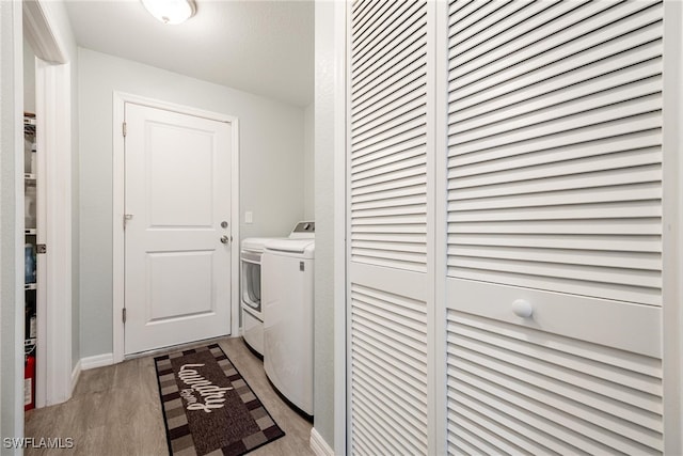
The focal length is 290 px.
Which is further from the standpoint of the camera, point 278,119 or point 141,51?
point 278,119

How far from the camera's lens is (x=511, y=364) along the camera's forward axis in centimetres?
64

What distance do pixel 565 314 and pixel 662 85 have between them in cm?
40

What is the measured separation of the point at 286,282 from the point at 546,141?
1364 millimetres

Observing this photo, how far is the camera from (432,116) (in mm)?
779

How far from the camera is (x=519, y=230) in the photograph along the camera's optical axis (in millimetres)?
622

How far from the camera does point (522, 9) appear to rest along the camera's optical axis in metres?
0.61

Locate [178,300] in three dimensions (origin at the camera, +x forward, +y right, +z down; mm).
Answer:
(2400, -1341, 598)

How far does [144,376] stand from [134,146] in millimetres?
1666

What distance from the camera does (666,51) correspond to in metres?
0.43

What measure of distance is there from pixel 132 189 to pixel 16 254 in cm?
143

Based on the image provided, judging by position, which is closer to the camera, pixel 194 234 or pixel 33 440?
pixel 33 440

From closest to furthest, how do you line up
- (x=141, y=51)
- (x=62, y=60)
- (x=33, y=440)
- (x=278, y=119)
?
(x=33, y=440)
(x=62, y=60)
(x=141, y=51)
(x=278, y=119)

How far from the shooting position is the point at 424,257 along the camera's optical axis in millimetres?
833

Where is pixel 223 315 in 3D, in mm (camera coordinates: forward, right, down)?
(2588, -1048, 777)

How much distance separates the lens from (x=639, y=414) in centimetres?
48

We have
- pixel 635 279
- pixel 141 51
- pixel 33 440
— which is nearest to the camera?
pixel 635 279

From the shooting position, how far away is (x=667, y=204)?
439mm

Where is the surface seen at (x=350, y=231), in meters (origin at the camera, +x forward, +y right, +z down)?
(1.12, 0.03, 0.01)

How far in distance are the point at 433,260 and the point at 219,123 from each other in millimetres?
2491

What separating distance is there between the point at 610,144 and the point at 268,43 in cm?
214

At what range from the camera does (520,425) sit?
0.62 metres

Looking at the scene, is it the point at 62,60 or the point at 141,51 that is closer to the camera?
the point at 62,60
